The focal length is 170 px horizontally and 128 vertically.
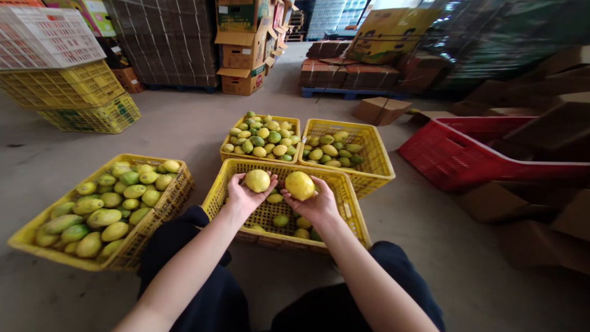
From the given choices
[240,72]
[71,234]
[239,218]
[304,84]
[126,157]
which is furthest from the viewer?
[304,84]

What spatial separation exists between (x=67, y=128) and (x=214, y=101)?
54.55 inches

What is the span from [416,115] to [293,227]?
187.7 cm

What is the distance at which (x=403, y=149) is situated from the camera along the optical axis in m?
1.474

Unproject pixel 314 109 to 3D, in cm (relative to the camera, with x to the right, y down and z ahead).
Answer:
(16.7, -71.2, 171.2)

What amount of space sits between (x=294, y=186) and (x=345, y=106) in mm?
1901

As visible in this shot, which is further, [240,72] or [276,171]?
[240,72]

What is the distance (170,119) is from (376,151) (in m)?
1.547

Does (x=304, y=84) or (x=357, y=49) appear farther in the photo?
(x=357, y=49)

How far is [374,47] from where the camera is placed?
1.903 m

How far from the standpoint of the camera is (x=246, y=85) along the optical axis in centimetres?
165.6

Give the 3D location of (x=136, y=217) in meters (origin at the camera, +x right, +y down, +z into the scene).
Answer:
(-0.509, 0.237, 0.446)

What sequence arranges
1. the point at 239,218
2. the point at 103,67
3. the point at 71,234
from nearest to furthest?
the point at 239,218 < the point at 71,234 < the point at 103,67

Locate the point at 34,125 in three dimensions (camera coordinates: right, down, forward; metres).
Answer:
(-2.335, -0.465, 0.804)

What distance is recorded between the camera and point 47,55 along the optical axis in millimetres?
421

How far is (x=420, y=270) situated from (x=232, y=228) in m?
0.931

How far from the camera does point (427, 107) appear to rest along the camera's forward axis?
227.3 cm

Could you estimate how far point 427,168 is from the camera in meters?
1.397

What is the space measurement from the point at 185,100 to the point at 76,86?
1.004 metres

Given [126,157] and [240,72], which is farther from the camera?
[240,72]

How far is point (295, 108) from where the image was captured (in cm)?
164.5

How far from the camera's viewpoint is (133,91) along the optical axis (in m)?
1.463

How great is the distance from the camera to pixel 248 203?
33.2 cm
